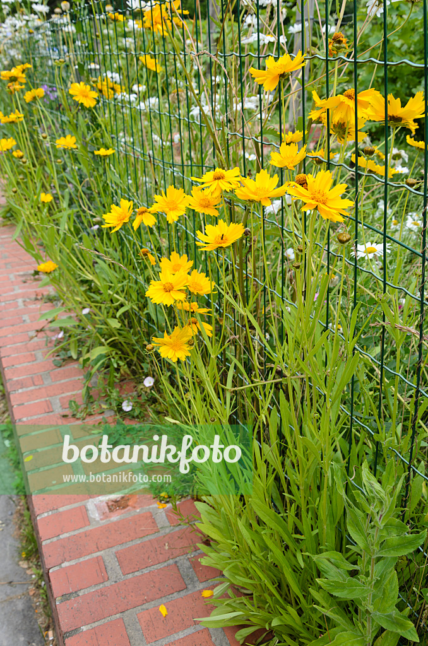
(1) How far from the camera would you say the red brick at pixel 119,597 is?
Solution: Approximately 1219 millimetres.
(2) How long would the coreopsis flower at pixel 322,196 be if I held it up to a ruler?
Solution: Approximately 61 millimetres.
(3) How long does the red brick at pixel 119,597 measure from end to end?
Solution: Approximately 192 millimetres.
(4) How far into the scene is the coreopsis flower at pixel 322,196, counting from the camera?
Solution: Approximately 848 millimetres.
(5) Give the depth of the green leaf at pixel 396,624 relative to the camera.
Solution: Approximately 882 millimetres.
